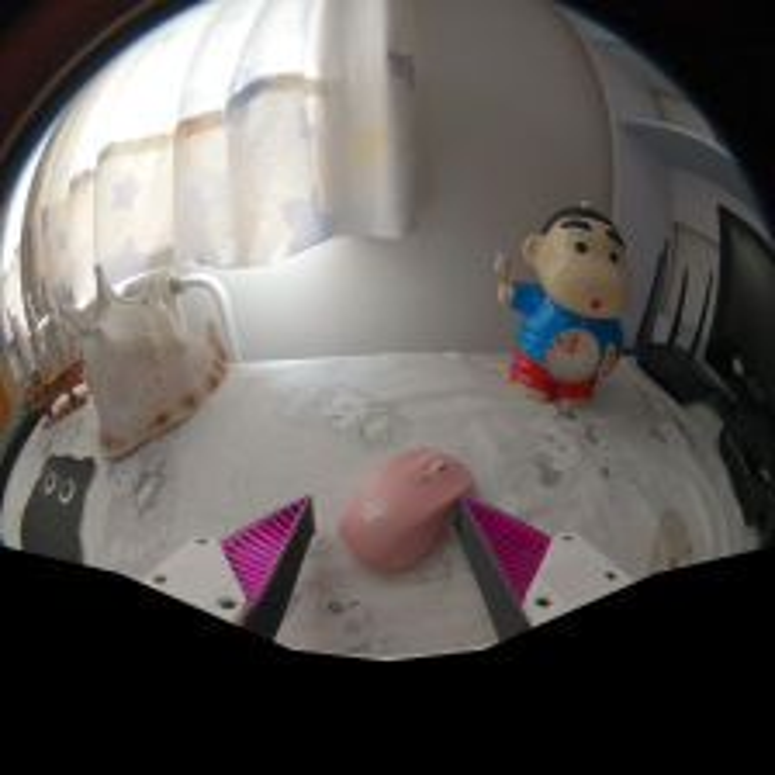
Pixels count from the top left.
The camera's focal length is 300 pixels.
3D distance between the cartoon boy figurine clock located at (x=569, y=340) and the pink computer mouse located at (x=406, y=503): 23 centimeters
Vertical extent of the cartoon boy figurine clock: 21 centimeters
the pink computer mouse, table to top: 3 centimeters
